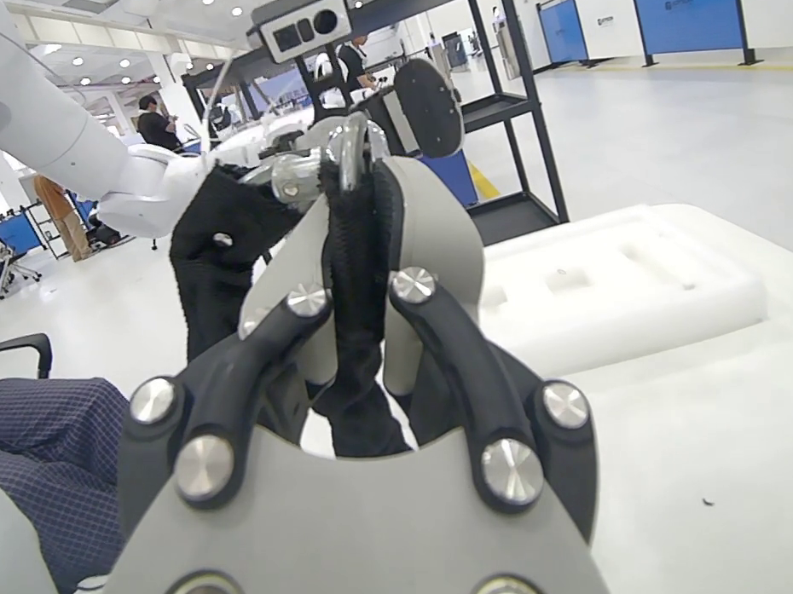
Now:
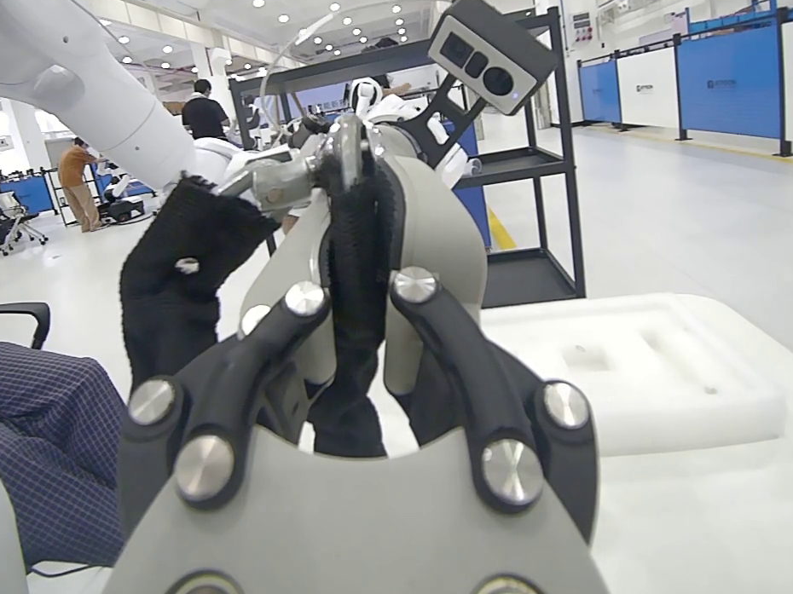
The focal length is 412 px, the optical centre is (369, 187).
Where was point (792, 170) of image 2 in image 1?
[758, 76]
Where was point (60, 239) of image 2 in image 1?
[54, 272]
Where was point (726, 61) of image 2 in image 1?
out of view
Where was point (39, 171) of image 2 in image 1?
[19, 210]
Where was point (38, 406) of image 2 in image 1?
[54, 433]
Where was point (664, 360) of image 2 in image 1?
[643, 268]
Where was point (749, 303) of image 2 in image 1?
[733, 212]
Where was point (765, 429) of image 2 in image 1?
[747, 314]
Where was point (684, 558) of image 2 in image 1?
[683, 447]
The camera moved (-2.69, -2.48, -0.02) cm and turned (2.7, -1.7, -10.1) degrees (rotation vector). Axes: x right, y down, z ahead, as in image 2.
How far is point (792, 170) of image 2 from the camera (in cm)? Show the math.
In image 1: (758, 76)
Lens distortion: too large to triangulate
Depth by eye ≈ 266.0 cm
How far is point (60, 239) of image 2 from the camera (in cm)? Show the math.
In image 1: (54, 272)
Lens distortion: small
Corrected for the turn = (54, 272) rotated by (-2.7, 1.7, 10.1) degrees = (59, 235)
Shift in y = 235 − 239 = -4 px, too small to triangulate
Depth by eye ≈ 502.1 cm
